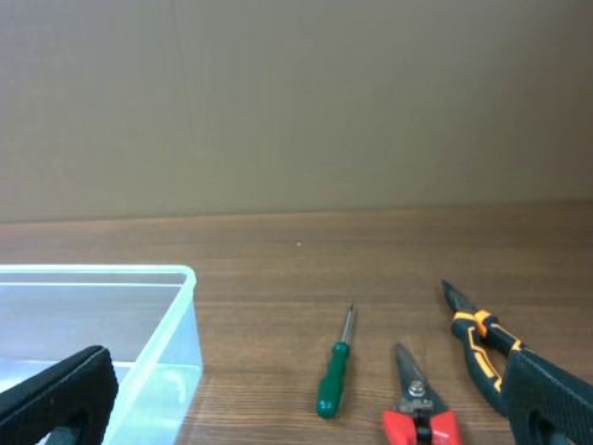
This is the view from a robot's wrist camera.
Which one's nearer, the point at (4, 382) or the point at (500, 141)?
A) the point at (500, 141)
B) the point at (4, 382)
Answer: B) the point at (4, 382)
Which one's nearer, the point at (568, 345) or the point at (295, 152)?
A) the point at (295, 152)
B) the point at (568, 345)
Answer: B) the point at (568, 345)
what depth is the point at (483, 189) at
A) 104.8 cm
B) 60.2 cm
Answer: B) 60.2 cm
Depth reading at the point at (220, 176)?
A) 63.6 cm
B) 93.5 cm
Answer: A) 63.6 cm
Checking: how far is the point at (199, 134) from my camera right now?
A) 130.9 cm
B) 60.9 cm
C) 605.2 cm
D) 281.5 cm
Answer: B) 60.9 cm
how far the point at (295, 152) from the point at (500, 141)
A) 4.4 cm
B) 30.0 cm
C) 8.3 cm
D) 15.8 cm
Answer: B) 30.0 cm
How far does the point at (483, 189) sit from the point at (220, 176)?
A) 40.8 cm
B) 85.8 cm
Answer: A) 40.8 cm
